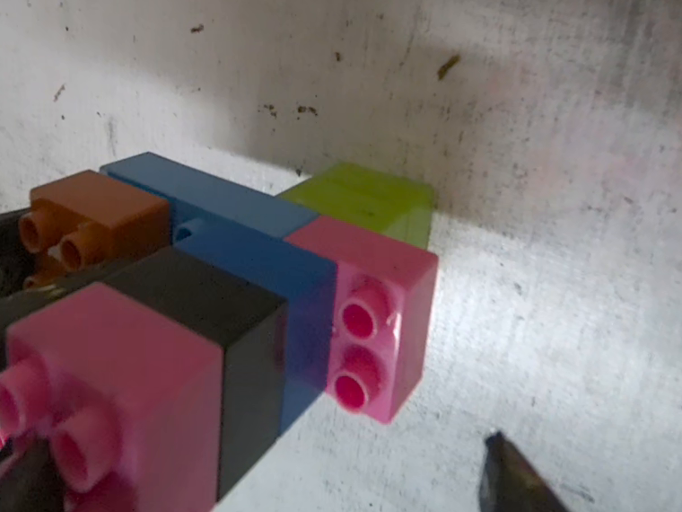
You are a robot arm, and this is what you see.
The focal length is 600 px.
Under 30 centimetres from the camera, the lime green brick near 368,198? Yes
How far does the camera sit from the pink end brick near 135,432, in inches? About 3.7 inches
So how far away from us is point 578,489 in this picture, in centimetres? About 19.2 centimetres
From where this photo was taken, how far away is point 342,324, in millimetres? About 136 millimetres
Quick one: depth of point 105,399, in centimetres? About 9.5 centimetres
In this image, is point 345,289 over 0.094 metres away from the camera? Yes
